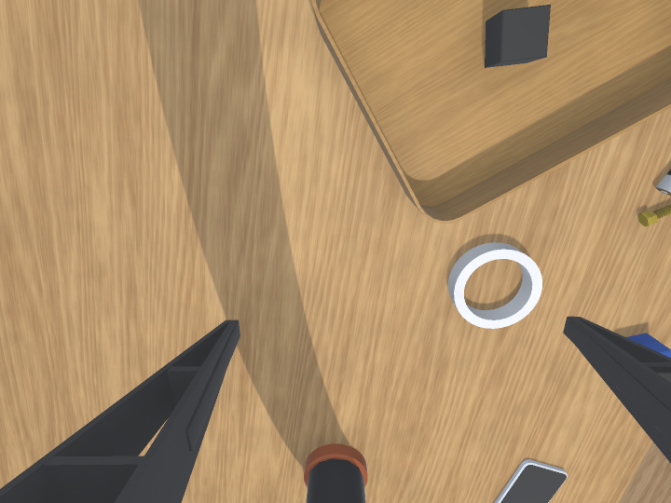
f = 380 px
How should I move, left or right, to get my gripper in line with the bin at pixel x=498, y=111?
right

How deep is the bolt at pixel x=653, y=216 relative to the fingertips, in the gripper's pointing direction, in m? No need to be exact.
0.29

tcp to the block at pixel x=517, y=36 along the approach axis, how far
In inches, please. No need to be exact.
11

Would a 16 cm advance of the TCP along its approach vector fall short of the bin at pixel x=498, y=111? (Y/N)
Y

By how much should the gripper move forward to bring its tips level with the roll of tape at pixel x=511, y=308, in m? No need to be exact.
0.29

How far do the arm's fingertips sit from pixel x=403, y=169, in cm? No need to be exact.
31

